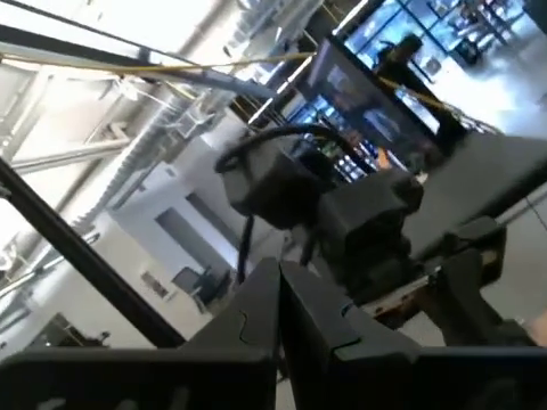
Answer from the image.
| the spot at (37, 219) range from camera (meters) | 0.524 |
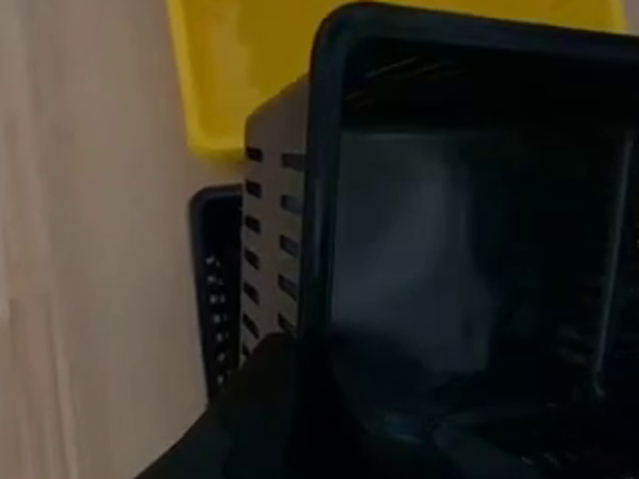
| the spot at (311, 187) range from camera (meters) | 0.102 |
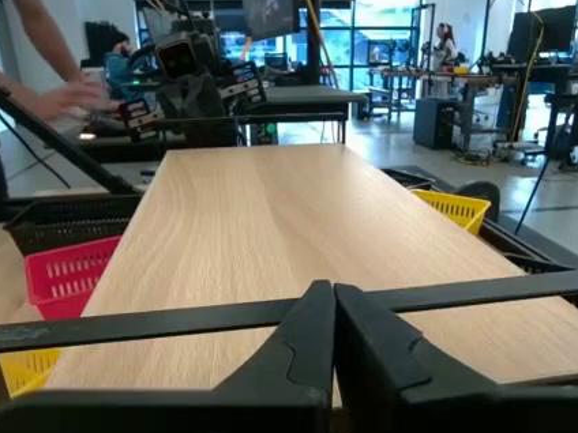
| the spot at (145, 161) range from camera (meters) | 1.006 |
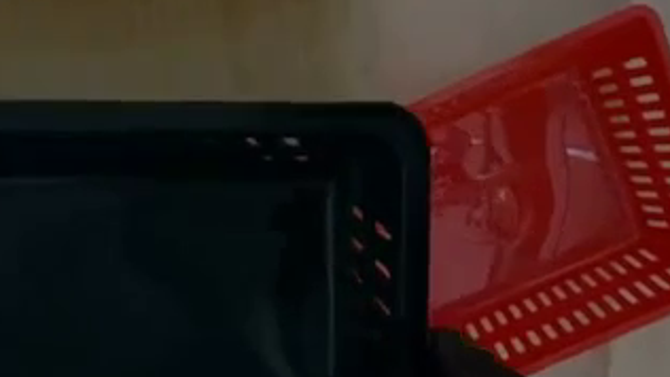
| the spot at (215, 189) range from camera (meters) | 0.158 |
